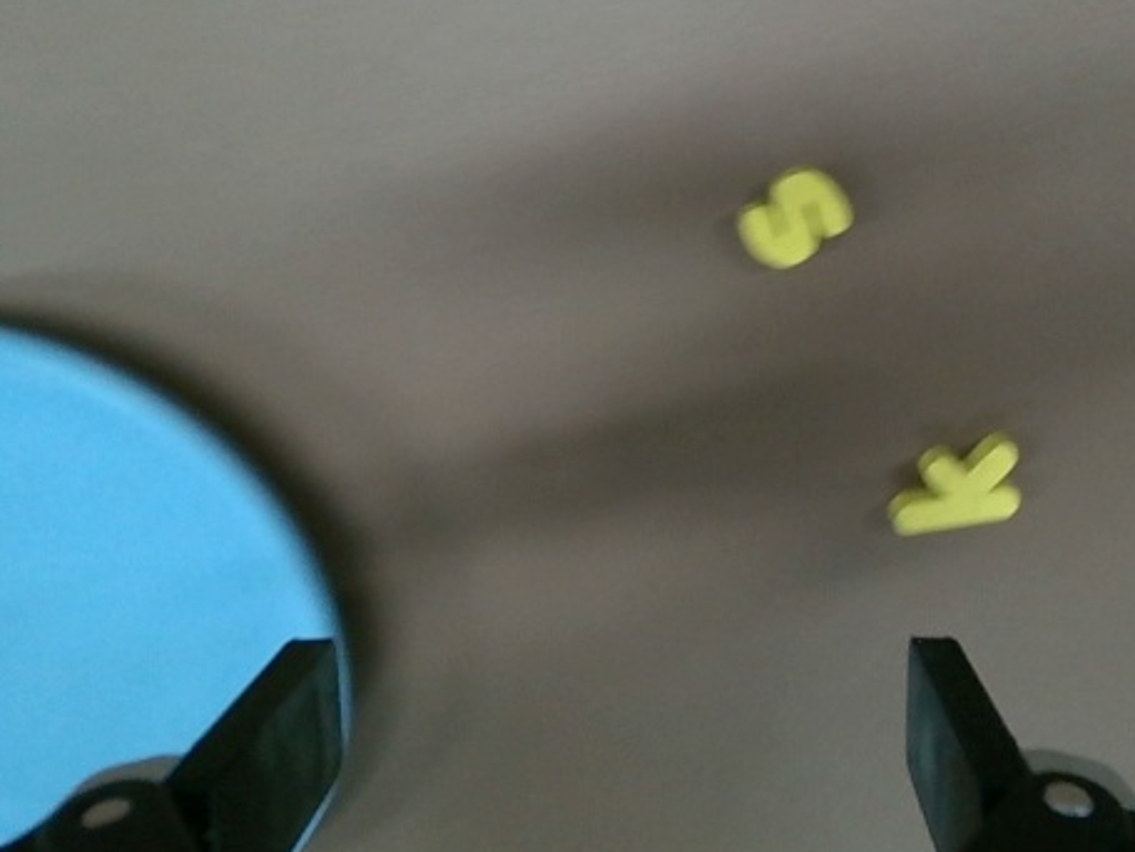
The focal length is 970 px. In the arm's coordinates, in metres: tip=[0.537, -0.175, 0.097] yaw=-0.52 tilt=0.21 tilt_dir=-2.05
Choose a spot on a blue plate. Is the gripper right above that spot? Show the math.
Blue plate: at (95, 571)
Going straight down, the gripper lands at: (644, 418)
Error right in the picture ≈ -0.149 m
Error up in the picture ≈ -0.037 m
Picture right, in the arm's axes = (cos(yaw), sin(yaw)) = (cos(-0.52), sin(-0.52)) = (0.868, -0.497)
Picture up, in the arm's axes = (-sin(yaw), cos(yaw)) = (0.497, 0.868)
Move = error right * picture right + error up * picture up = -0.149 * (0.868, -0.497) + (-0.037) * (0.497, 0.868) = (-0.148, 0.042) m
Goal = tip + move = (0.537, -0.175) + (-0.148, 0.042) = (0.389, -0.133) m
Distance to move = sqrt((-0.148)^2 + 0.042^2) = 0.154 m
Lined up (within 0.02 m)? 0.154 >= 0.02, so no
